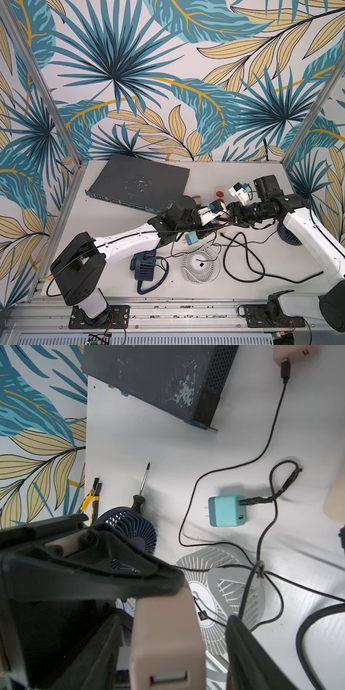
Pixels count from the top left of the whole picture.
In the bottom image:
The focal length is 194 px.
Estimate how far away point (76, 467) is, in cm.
72.8
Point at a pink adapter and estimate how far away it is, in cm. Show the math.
Location: (163, 622)
Edges: (132, 635), (201, 635)
Size in pixels = 201 - 132 = 69 px
Real size ≈ 2.5 cm
Distance from the camera = focal length · real size / size in pixels = 194 · 2.5 / 69 = 7.0 cm
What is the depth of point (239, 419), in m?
0.271
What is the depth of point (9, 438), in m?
0.577
